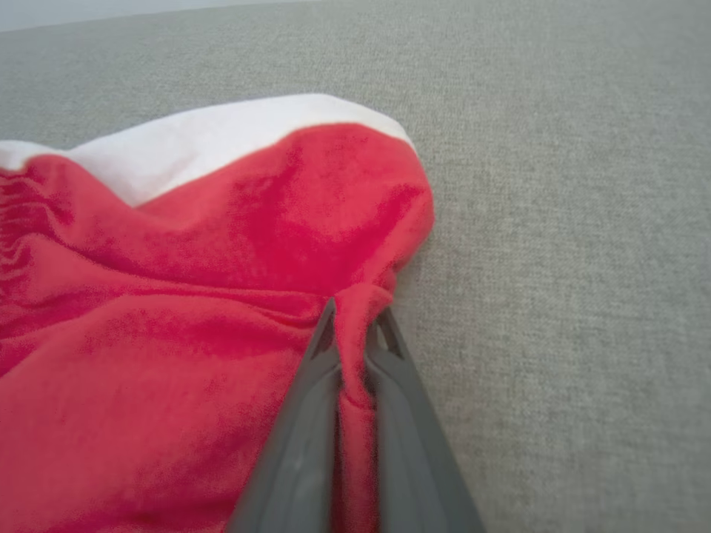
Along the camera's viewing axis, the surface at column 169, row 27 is 26.9 centimeters out.
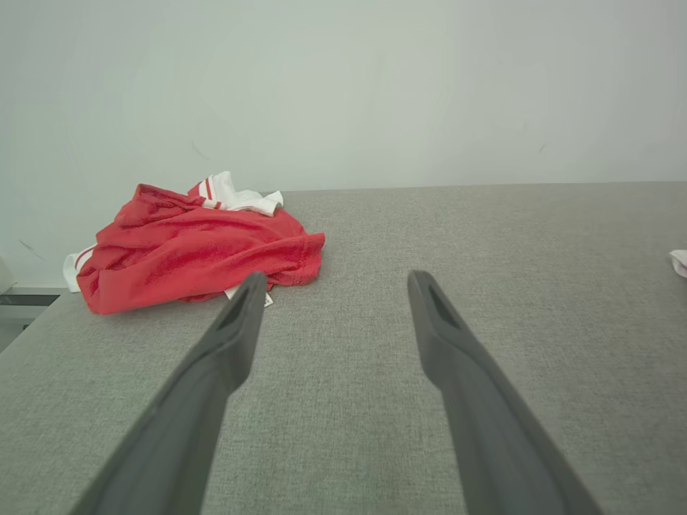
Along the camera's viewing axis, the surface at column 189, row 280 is 24.6 centimeters out.
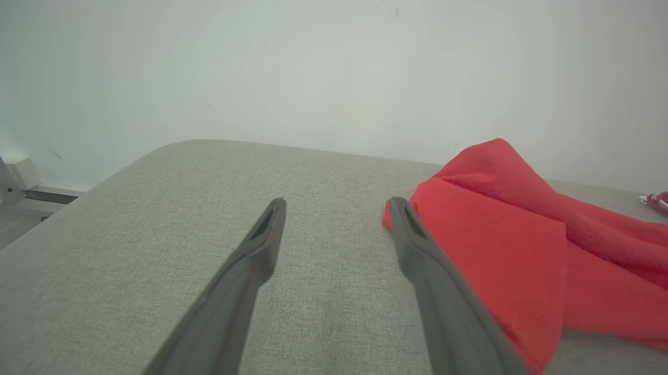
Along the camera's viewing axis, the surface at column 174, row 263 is 21.2 centimeters out.
